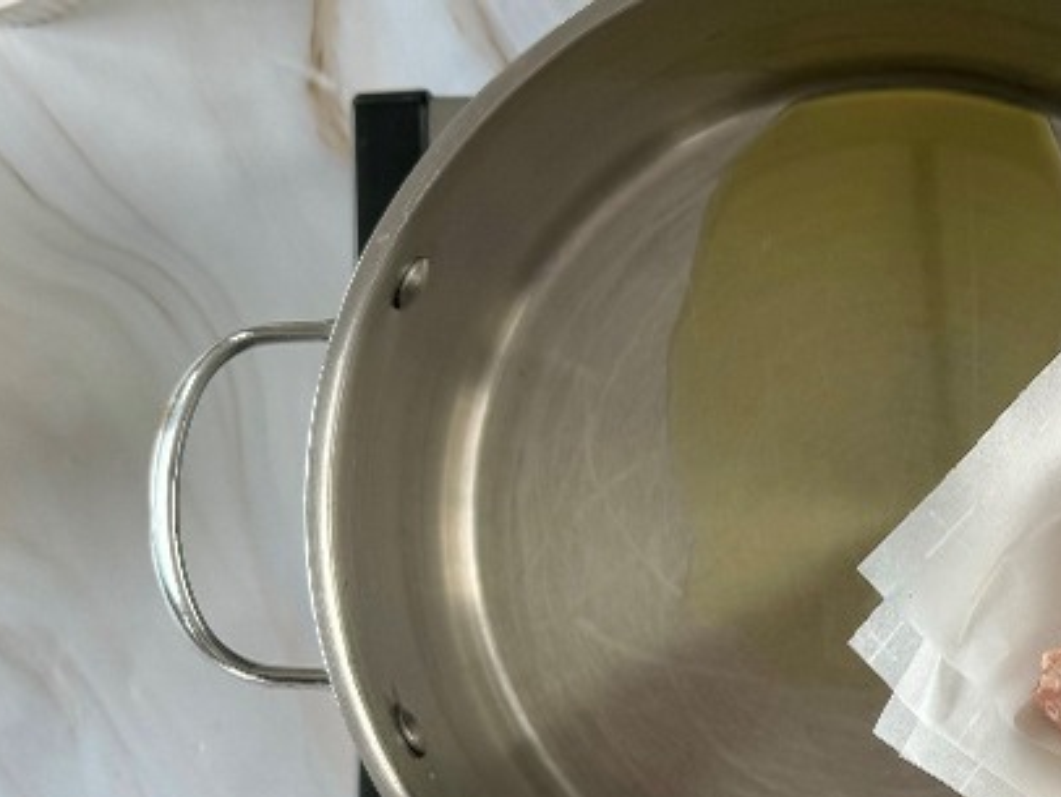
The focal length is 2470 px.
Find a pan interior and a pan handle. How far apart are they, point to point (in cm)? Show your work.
Pan interior: at (706, 646), depth ≈ 67.2 cm
Pan handle: at (173, 500), depth ≈ 58.2 cm
Difference in the image plane ≈ 12.5 cm
Depth difference = 67.2 − 58.2 = 9.0 cm
Straight-line distance = √(difference in the image plane² + depth difference²) = √(12.5² + 9.0²) = 15.4 cm
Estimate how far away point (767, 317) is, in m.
0.683
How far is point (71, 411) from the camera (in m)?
0.677
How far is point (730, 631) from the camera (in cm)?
67.2
